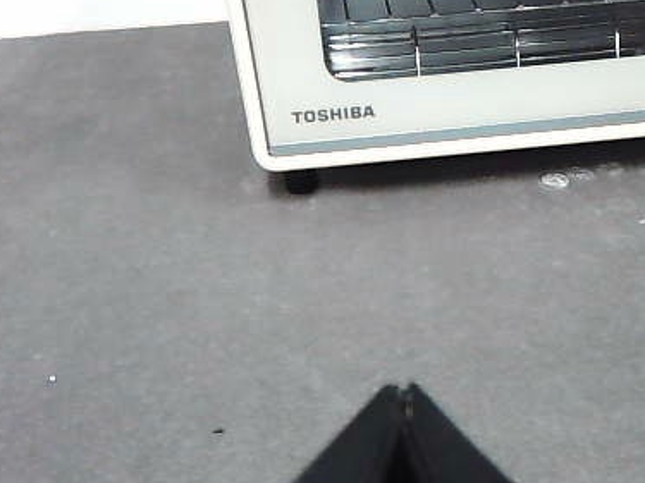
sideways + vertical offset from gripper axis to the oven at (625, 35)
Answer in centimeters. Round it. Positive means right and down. [11, -4]
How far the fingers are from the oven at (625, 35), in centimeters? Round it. 32
